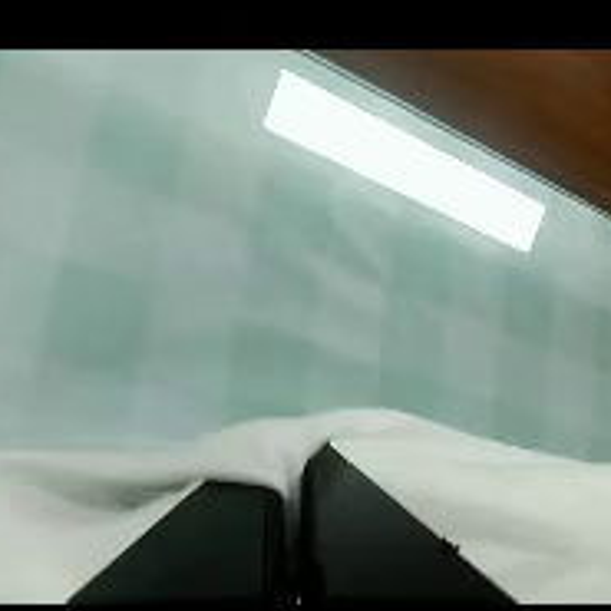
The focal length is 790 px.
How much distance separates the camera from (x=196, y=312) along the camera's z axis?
1.083 feet

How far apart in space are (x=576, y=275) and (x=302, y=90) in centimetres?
20.4

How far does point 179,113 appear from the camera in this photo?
0.344 m

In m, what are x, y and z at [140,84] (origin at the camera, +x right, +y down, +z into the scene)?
(-0.069, -0.093, 0.336)

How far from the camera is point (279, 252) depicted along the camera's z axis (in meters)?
0.359

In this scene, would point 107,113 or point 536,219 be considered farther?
point 536,219

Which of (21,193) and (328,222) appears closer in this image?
(21,193)

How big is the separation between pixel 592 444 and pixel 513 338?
0.273 feet

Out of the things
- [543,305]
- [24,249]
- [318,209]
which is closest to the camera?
[24,249]

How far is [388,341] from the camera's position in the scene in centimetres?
38.4

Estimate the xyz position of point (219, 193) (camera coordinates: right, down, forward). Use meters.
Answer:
(-0.037, -0.049, 0.347)

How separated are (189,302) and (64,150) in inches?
3.03

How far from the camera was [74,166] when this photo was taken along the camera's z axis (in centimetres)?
31.3

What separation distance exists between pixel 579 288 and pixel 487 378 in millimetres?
100

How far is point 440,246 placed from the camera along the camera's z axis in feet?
1.364

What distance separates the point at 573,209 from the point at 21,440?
0.348 metres

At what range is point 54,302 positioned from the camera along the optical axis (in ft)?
0.978

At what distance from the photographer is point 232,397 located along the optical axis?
33.2 cm

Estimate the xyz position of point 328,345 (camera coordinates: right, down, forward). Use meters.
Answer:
(0.011, 0.018, 0.365)

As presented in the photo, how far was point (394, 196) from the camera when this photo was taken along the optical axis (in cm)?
40.4

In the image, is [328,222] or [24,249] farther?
[328,222]

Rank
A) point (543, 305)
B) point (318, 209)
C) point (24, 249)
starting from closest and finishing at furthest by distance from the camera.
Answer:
point (24, 249), point (318, 209), point (543, 305)

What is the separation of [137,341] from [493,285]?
20.8 cm
